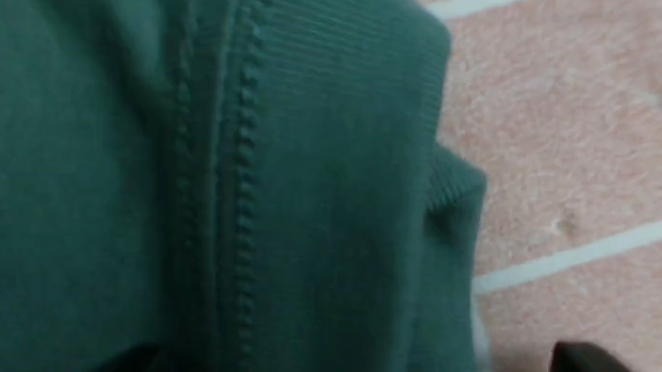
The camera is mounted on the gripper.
Input: Tell me the distance from the camera to the surface at x=2, y=22. A rough figure will do.
Output: 11 centimetres
Input: Camera-to-surface at x=286, y=36 range? A rough figure will do.
Output: 11 centimetres
Input: Compute the depth of the surface at x=589, y=365 in camera coordinates. A rough figure will do.
Output: 10 centimetres
Input: Measure the straight-line distance from the surface at x=2, y=22 to the surface at x=395, y=174. A rough figure will do.
Output: 5 centimetres
Input: Please determine how far apart the surface at x=589, y=365 and the surface at x=383, y=164 are. A rough figure will do.
Output: 4 centimetres
Input: Work out how far the surface at x=218, y=270 is from the camera's viewpoint. A rough figure will do.
Output: 11 centimetres
Input: How far off is the surface at x=383, y=164 from whoever took this picture? A rough figure will do.
Output: 11 centimetres
